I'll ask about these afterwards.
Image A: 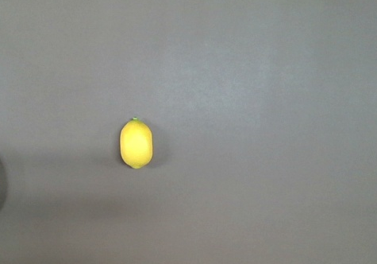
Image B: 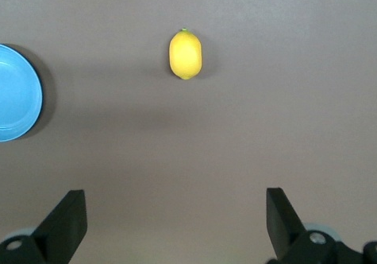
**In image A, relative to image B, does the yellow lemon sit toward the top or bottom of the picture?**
Bottom

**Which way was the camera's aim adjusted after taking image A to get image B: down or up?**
Down

